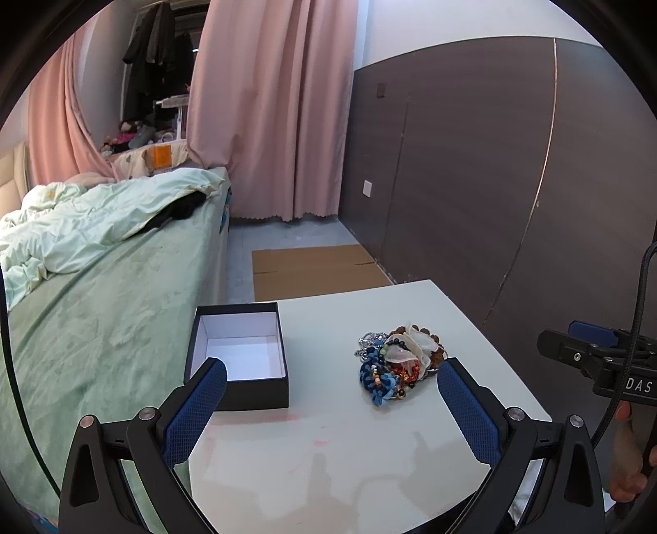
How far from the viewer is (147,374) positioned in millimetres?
249

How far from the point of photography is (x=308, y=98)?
4.069 ft

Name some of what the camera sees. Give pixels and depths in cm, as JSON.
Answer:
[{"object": "white table", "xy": [370, 452], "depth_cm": 21.6}]

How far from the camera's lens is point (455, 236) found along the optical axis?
2.691ft

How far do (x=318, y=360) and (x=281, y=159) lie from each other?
4.832ft

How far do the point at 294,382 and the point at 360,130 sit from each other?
1.565 metres

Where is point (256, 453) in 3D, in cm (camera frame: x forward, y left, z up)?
(20.3, 7.4, -16.5)

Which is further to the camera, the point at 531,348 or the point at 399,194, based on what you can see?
the point at 399,194

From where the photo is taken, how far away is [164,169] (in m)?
1.081

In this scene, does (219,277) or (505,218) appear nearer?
(505,218)

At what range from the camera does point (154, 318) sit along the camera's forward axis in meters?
0.329

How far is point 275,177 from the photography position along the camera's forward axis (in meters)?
1.525

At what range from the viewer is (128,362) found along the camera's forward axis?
0.831 ft

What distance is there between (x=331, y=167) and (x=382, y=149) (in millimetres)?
477

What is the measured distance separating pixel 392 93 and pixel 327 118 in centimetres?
51.4

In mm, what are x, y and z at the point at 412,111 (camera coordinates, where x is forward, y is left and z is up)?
(899, -370, 783)

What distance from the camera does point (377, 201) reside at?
132.0 centimetres

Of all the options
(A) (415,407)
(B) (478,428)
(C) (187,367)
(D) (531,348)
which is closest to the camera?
(B) (478,428)
